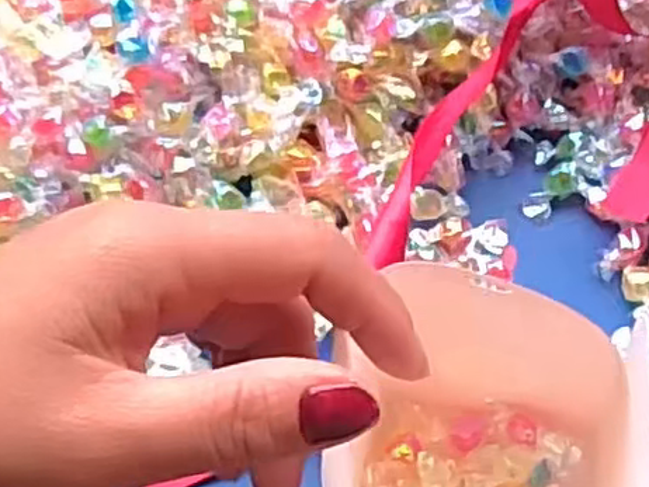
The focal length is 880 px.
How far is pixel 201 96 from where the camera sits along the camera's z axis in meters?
0.385

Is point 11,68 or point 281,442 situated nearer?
point 281,442

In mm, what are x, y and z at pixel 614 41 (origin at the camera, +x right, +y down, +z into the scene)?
(131, -91, 395)

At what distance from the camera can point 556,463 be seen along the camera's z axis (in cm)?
31.2

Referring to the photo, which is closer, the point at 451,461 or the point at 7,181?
the point at 451,461

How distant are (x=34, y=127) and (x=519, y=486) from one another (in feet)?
0.796

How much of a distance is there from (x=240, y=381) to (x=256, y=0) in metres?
0.237

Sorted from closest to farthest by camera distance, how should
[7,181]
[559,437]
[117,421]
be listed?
[117,421]
[559,437]
[7,181]

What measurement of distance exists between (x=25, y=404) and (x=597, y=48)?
12.03 inches

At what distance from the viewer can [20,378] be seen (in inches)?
7.35

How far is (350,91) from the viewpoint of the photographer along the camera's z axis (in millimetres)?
388

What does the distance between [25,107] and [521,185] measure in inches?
8.51

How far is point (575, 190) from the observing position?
0.385m

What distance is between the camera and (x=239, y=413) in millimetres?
187

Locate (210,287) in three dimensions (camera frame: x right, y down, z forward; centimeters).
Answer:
(-2.6, 1.0, 20.2)

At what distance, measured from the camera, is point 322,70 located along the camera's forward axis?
1.253 feet

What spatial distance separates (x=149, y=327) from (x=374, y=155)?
0.201 m

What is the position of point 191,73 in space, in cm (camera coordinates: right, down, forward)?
(-5.6, -7.2, 38.4)

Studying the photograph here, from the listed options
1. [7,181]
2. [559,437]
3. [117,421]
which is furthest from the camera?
[7,181]

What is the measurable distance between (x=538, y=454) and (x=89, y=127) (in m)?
0.226

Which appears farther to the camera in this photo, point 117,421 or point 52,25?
point 52,25

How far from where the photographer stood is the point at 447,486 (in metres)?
0.316

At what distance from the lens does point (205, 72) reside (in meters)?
0.386
